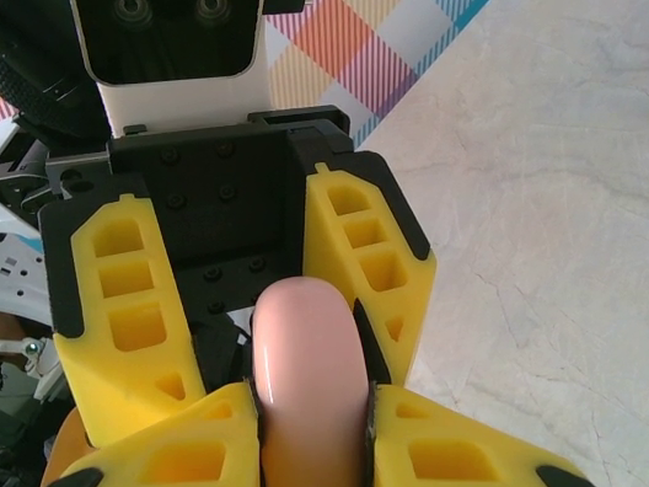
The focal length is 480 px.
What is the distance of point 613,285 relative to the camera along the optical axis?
1.133 ft

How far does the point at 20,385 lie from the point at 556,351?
11.394ft

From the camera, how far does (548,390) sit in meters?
0.34

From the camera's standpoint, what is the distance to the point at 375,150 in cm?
67.9

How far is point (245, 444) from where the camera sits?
0.07m

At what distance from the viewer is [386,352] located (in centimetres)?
10.7

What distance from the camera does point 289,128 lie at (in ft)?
0.49

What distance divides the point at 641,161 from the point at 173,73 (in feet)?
1.25

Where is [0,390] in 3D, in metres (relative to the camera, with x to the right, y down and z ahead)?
(-2.034, 0.923, 2.960)

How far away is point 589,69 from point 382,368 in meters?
0.47

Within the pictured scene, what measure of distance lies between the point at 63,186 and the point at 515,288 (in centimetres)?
36.2

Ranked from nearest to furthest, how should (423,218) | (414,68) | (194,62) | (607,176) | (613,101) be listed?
(194,62) → (607,176) → (613,101) → (423,218) → (414,68)

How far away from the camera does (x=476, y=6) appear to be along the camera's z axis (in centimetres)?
71.2

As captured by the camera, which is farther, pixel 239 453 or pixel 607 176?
pixel 607 176

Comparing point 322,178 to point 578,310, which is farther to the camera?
point 578,310

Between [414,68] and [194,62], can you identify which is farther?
[414,68]

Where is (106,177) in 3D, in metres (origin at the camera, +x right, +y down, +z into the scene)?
(-0.059, -0.018, 0.128)

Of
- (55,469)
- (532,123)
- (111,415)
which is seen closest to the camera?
(111,415)

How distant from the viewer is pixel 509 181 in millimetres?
465

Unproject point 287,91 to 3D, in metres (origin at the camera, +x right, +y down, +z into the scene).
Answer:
(-0.056, -0.226, 0.711)

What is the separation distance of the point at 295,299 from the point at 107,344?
0.04m

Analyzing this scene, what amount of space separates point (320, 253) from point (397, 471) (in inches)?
2.94

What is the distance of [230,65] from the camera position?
12.3cm
